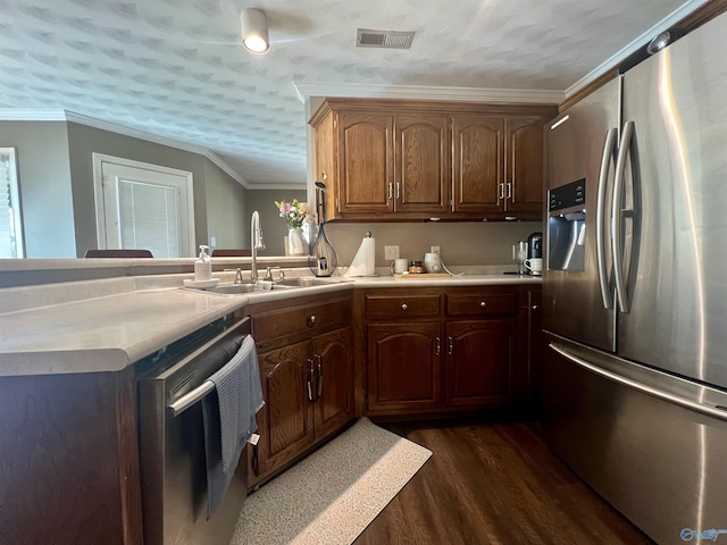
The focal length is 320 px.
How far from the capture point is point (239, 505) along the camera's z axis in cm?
120

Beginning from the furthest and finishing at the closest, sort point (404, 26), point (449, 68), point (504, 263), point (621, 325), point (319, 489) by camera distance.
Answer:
point (504, 263) → point (449, 68) → point (404, 26) → point (319, 489) → point (621, 325)

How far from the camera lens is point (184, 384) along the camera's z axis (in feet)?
2.36

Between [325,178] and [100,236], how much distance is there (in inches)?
105

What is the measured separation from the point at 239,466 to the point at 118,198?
352 centimetres

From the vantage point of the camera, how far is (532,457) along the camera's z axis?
167 cm

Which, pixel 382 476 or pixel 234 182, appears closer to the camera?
pixel 382 476

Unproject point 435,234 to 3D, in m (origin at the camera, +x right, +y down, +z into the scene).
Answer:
(0.59, -0.31, 2.63)

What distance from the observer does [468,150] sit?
7.50 feet

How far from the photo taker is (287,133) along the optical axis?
360cm

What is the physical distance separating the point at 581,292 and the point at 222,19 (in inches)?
89.4

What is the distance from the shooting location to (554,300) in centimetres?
158

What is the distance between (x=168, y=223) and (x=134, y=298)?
3.19 meters

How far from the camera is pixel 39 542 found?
57cm

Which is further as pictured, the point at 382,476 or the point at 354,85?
the point at 354,85

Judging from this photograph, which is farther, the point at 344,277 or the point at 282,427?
the point at 344,277

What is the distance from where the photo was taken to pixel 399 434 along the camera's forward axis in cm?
190

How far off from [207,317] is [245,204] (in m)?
6.13

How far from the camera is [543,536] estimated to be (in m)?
1.20

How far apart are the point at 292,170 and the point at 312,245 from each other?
337 centimetres

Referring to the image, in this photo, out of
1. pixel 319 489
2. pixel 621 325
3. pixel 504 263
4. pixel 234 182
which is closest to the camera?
pixel 621 325

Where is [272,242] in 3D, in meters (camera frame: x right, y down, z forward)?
(-1.98, -0.65, 6.96)

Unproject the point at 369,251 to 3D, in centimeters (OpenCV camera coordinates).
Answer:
(5, -15, 236)
